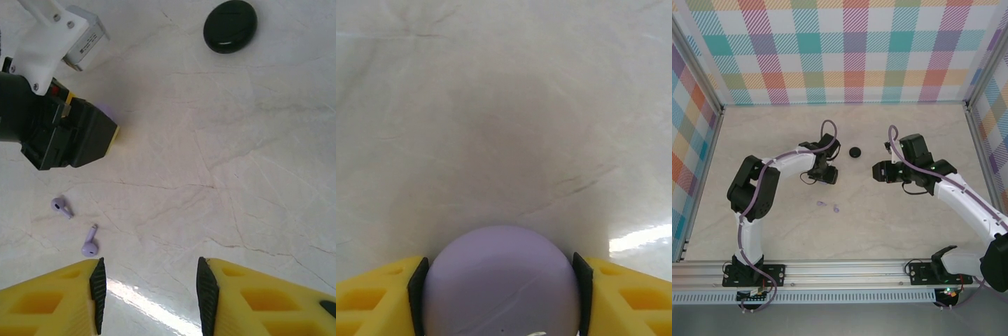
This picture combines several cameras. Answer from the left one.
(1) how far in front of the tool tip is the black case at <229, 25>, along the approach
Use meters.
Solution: Along the gripper's pointing direction, the black case at <229, 25> lies ahead of the fingertips by 0.219 meters.
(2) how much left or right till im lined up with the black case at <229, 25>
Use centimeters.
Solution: I need to move sideways to line up with the black case at <229, 25>, and the move is 7.4 centimeters to the right.
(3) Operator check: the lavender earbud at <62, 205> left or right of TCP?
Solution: The lavender earbud at <62, 205> lies to the gripper's left.
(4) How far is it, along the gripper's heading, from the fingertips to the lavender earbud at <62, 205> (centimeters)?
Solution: The forward offset of the lavender earbud at <62, 205> from the gripper's fingertips along the gripper's axis is 20.4 centimeters.
